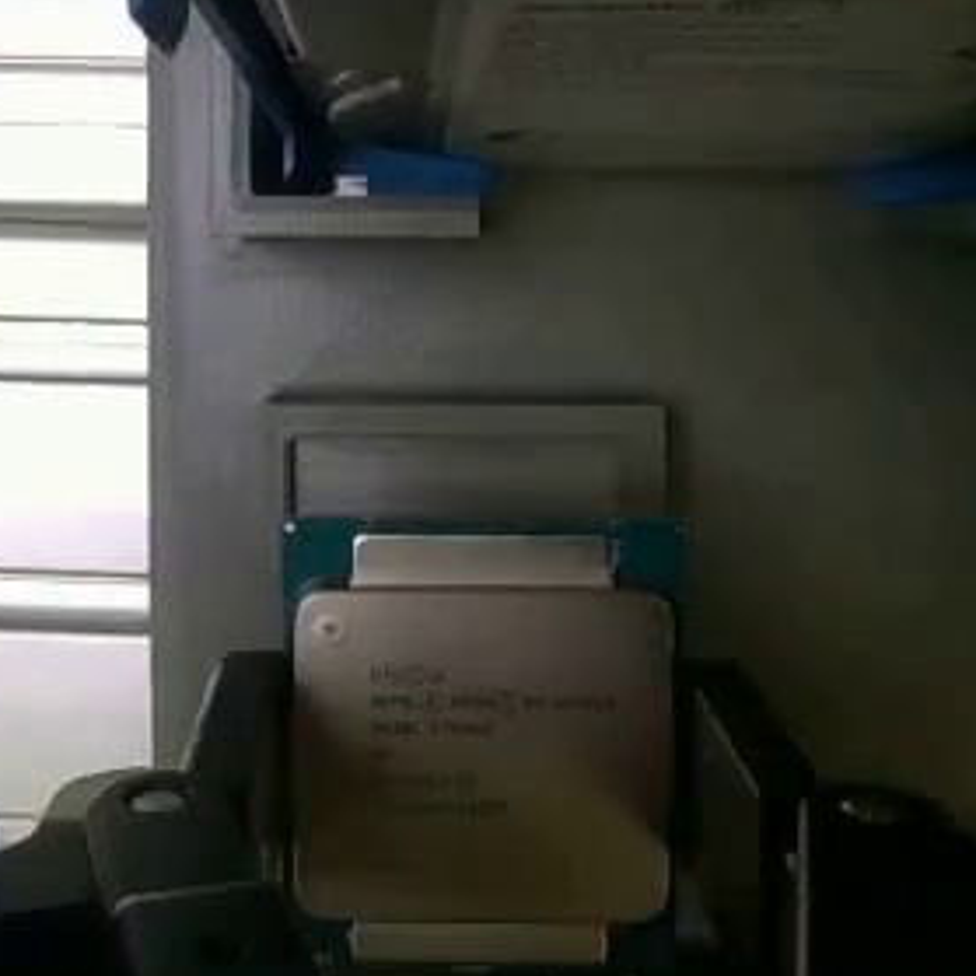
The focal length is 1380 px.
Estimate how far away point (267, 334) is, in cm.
20.6
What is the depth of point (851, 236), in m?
0.202
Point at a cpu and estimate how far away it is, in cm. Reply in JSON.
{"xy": [481, 743], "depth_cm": 14.0}
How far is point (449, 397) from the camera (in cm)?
20.5
